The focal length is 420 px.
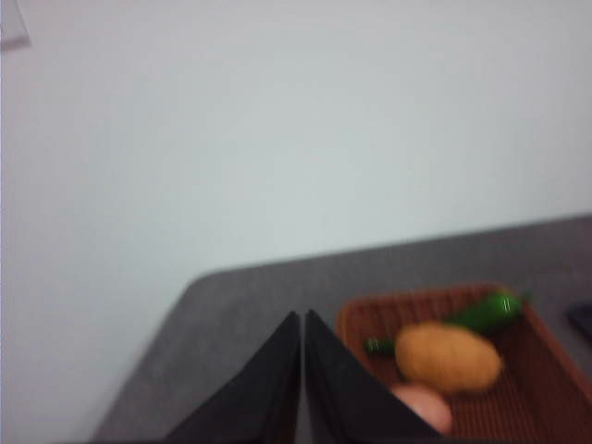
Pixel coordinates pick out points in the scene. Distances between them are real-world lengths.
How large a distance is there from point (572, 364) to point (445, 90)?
47.1 centimetres

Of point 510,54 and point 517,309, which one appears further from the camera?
point 510,54

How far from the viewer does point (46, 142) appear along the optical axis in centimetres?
69.7

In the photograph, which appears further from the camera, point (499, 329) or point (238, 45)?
point (238, 45)

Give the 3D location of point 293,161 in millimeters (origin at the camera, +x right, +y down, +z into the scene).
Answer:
(-16, -104, 716)

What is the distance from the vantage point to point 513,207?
2.467 ft

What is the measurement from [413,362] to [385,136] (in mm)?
419

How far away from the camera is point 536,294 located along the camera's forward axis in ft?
1.793

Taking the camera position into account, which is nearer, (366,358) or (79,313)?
(366,358)

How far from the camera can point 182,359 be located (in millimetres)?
558

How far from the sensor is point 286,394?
91 mm

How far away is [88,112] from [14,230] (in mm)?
265

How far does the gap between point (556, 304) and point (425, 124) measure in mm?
336

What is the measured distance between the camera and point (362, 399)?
0.078 meters

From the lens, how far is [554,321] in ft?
1.604

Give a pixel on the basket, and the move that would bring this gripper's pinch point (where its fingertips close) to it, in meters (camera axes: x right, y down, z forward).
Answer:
(546, 371), offset (0.206, 0.098, 0.237)

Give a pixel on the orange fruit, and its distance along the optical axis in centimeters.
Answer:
(449, 355), 37.4 centimeters

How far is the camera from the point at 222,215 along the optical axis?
749 millimetres

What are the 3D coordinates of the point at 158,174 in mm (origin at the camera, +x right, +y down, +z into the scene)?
(-247, -82, 720)
